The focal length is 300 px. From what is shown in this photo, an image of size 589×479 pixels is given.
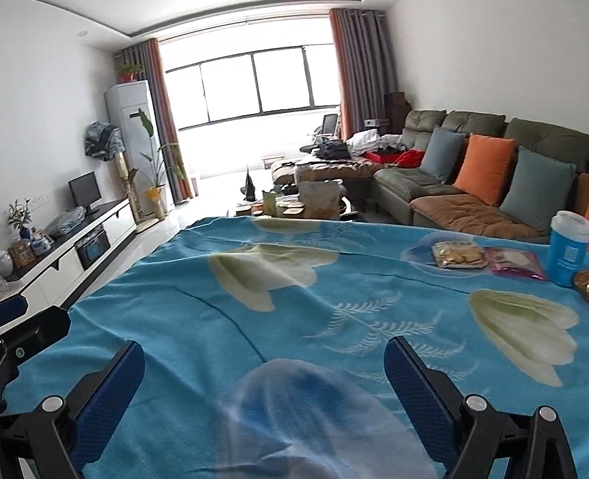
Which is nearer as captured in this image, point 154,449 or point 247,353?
point 154,449

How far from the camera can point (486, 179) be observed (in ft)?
4.693

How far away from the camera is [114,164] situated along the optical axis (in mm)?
2860

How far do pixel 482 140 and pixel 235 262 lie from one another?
5.745 ft

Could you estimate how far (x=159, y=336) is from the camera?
24.0cm

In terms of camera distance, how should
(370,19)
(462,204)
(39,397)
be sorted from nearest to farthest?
(39,397) < (462,204) < (370,19)

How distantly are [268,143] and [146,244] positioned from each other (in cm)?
266.0

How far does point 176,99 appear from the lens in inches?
155.66

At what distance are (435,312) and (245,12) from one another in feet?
12.275

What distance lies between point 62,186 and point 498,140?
3234 millimetres

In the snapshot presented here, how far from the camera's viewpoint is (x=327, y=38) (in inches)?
141.38

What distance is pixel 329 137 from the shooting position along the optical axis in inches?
145.83

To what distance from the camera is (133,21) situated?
2.203 meters

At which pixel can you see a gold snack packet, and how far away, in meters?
(456,255), 0.304 meters

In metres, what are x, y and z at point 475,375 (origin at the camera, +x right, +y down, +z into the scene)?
(0.133, 0.092, 0.167)

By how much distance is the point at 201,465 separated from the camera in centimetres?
12.8

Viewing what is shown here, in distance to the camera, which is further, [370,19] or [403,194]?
[370,19]

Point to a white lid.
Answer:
[571,226]

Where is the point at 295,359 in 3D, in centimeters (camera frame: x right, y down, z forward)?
(0.2, 8.9, 20.8)

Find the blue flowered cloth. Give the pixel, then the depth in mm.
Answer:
[309, 312], 257 mm

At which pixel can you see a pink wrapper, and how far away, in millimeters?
[514,262], 279 millimeters
